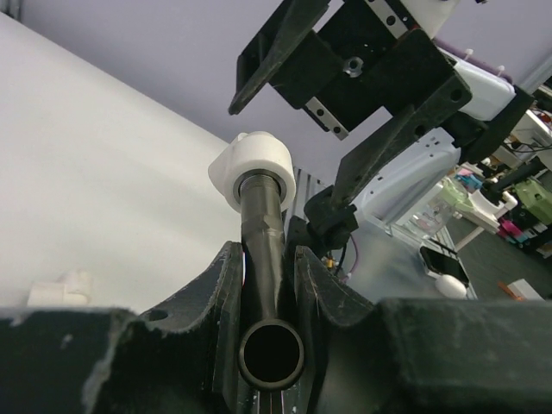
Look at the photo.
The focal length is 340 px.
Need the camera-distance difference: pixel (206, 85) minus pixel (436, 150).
268 mm
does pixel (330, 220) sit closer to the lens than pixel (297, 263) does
No
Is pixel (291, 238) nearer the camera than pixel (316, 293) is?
No
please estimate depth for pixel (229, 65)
755 mm
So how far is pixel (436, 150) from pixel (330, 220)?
195 mm
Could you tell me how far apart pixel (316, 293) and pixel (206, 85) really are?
784 mm
